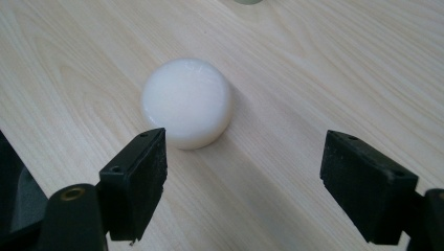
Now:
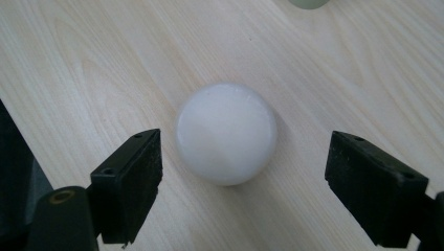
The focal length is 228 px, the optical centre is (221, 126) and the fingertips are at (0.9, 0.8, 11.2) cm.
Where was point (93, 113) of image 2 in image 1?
[72, 108]
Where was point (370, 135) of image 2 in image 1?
[321, 96]
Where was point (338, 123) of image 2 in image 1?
[290, 89]
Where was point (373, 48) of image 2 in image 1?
[309, 27]
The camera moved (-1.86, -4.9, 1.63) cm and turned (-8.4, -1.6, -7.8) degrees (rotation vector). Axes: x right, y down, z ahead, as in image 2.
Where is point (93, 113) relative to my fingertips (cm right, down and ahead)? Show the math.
Match in image 1: (72, 108)
Lens distortion: small
With the camera's turn undone = (72, 108) rotated by (8.4, 1.6, 7.8) degrees = (83, 54)
Parallax in y = 54 - 113 = -59 px
Pixels from centre = 54 - 126 = -72 px
Depth = (focal length * move down - pixels from centre * move ahead) / parallax = (228 * (-4.9) - (-72) * 1.63) / (-59) = (-1117.2 - (-117.36)) / (-59) = -999.84 / (-59) = 16.9 cm
Right of the camera = (x - centre x) * depth / focal length = (93 - 221) * 16.9 / 228 = -9.5 cm
Down from the camera = (y - centre y) * depth / focal length = (113 - 126) * 16.9 / 228 = -1.0 cm
Offset = (right, down, depth) - fingertips = (-9.5, -1.0, 16.9) - (0.9, 0.8, 11.2) = (-10.4, -1.8, 5.7) cm
Would the fingertips close on that exact spot? no
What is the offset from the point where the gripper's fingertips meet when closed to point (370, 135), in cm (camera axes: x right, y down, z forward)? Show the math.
Match in image 1: (321, 96)
Lens distortion: small
With the camera's turn undone = (321, 96) rotated by (8.4, 1.6, 7.8) degrees = (337, 76)
Parallax in y = 76 - 135 = -59 px
Pixels from centre = 76 - 126 = -50 px
Depth = (focal length * move down - pixels from centre * move ahead) / parallax = (228 * (-4.9) - (-50) * 1.63) / (-59) = (-1117.2 - (-81.5)) / (-59) = -1035.7 / (-59) = 17.6 cm
Right of the camera = (x - centre x) * depth / focal length = (370 - 221) * 17.6 / 228 = 11.5 cm
Down from the camera = (y - centre y) * depth / focal length = (135 - 126) * 17.6 / 228 = 0.7 cm
Offset = (right, down, depth) - fingertips = (11.5, 0.7, 17.6) - (0.9, 0.8, 11.2) = (10.6, -0.1, 6.4) cm
Would the fingertips close on that exact spot? no
